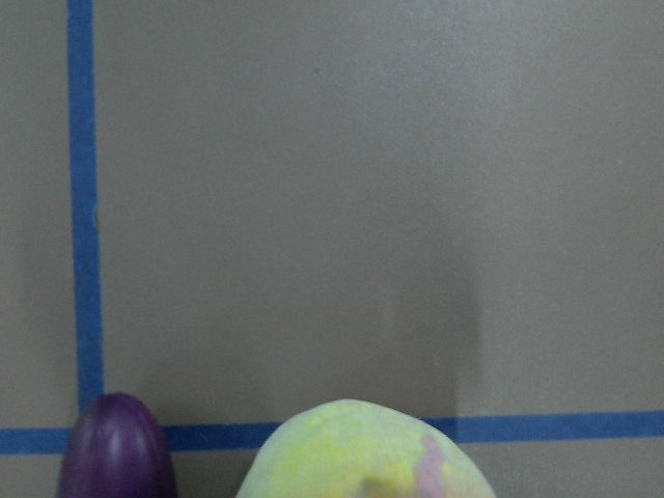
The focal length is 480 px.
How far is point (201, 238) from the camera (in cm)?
18.3
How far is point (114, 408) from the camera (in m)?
0.16
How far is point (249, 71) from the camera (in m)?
0.18
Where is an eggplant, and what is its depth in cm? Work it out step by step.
Position in the image: (116, 457)
Edges: (67, 445), (166, 445)
Size in the image = 166 - 67 = 99 px
Actual size ≈ 3.1 cm
Distance from the camera = focal length * actual size / size in the image = 480 * 3.1 / 99 = 15.0 cm
